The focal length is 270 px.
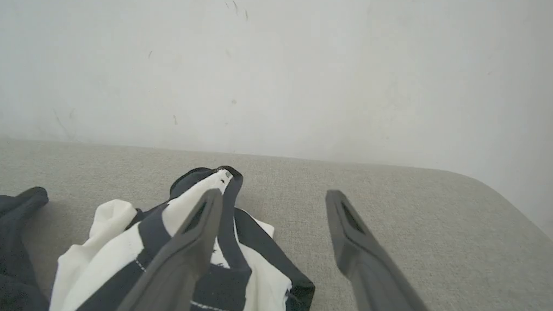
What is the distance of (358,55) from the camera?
1.568ft

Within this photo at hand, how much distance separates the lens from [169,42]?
0.48 meters

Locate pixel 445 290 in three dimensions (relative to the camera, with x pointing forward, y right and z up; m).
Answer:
(0.220, 0.143, -0.114)

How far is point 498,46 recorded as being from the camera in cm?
45.8

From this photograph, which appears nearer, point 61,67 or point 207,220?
point 207,220

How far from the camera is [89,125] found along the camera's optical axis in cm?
57.7

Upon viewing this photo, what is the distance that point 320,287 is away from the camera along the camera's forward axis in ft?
0.69

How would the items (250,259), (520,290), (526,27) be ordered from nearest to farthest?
(250,259)
(520,290)
(526,27)

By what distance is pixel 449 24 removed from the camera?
447 mm

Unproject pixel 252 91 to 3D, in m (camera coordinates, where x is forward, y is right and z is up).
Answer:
(0.520, -0.047, 0.124)

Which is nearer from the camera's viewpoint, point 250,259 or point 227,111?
point 250,259

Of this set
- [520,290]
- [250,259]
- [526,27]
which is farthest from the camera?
[526,27]

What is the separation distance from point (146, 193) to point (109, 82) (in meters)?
0.35

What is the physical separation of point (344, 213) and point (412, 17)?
18.75 inches

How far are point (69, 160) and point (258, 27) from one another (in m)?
0.36

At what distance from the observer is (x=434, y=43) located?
463 millimetres

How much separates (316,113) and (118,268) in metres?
0.46

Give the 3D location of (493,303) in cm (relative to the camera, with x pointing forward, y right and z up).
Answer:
(21.4, 18.1, -12.3)

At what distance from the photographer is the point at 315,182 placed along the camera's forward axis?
35.9cm

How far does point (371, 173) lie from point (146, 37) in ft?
1.49

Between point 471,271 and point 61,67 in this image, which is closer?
point 471,271

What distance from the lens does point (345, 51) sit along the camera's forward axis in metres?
0.48

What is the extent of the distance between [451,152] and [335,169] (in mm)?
326
